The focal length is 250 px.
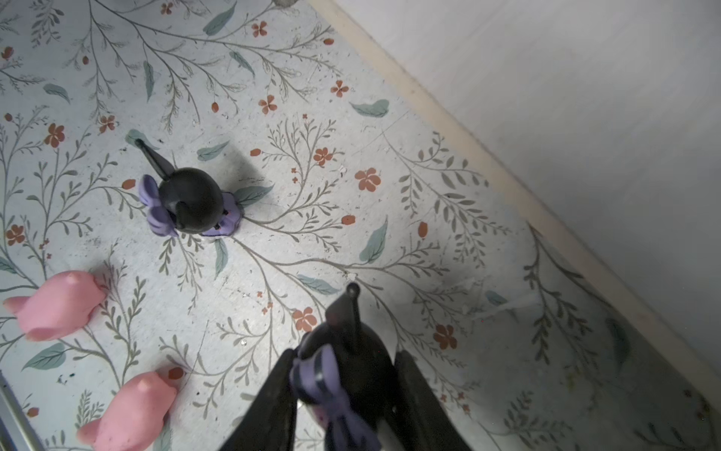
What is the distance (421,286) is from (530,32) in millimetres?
130

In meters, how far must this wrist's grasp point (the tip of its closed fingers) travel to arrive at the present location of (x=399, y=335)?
0.073

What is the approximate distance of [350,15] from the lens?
0.120 m

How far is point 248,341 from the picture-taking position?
0.543 ft

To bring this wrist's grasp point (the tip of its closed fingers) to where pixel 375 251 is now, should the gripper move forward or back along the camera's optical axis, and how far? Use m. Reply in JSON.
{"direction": "forward", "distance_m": 0.072}

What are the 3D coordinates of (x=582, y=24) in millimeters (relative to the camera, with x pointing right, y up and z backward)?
(100, 77, -107)

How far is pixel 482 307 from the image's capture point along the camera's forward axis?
15.5 centimetres

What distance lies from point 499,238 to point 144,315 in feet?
0.794

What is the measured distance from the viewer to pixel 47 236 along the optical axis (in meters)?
0.192

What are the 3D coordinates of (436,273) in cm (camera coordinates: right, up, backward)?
(5.6, -3.2, -16.0)

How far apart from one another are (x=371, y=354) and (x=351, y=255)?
0.088m

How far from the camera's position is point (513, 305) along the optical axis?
153 mm

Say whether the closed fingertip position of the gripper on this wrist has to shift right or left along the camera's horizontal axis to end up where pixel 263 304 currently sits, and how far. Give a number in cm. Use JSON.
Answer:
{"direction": "left", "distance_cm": 5.5}

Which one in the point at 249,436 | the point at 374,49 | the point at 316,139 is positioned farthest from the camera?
the point at 316,139

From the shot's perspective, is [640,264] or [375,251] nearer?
[640,264]

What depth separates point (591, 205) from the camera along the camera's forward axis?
0.096 metres

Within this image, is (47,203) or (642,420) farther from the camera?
(47,203)

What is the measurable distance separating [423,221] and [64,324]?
0.783ft

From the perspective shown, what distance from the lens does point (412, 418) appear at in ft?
0.203

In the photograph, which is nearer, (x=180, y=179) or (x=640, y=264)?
(x=640, y=264)

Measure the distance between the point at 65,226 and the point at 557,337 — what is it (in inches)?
13.62

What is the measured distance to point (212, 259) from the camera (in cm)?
17.6

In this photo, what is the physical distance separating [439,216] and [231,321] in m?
0.152

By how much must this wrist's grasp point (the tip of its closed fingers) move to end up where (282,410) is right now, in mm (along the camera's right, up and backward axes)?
(-16, 4, 29)

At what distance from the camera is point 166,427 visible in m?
0.162

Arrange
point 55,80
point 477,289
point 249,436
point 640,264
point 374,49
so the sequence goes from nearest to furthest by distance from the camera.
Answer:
point 249,436 → point 640,264 → point 374,49 → point 477,289 → point 55,80

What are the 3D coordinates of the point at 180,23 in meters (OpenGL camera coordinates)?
(-0.138, 0.153, -0.210)
